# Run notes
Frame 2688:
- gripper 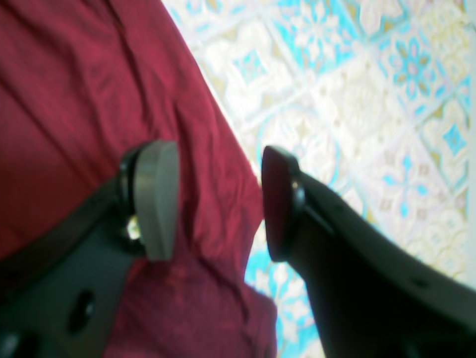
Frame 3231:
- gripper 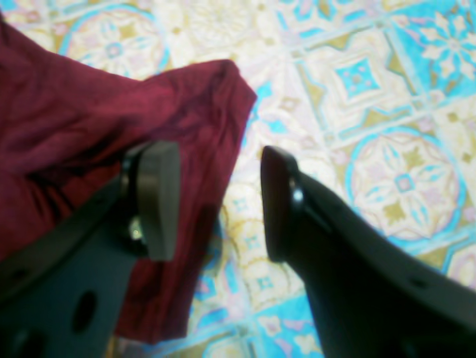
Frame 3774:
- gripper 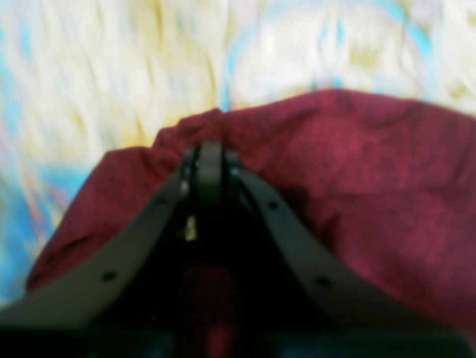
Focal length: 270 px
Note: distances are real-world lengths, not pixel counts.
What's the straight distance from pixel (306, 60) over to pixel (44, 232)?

roughly 5.3 inches

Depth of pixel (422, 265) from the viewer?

roughly 4.0 inches

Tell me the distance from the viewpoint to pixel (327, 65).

roughly 4.3 inches

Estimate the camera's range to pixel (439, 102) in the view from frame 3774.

roughly 4.2 inches

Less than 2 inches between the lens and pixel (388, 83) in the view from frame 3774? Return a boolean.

false

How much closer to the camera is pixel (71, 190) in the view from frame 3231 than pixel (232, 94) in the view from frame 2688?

2.2 inches

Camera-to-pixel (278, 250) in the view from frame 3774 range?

roughly 2.7 inches

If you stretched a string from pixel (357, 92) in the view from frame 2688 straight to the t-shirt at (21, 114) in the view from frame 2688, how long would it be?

roughly 11.8 inches

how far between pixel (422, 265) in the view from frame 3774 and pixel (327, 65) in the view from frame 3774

roughly 3.2 inches

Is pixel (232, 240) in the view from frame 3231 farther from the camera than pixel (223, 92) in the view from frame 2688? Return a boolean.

false

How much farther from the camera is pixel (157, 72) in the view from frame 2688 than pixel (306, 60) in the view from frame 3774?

4.2 inches

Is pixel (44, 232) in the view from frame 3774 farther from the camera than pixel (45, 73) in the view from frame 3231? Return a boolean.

false

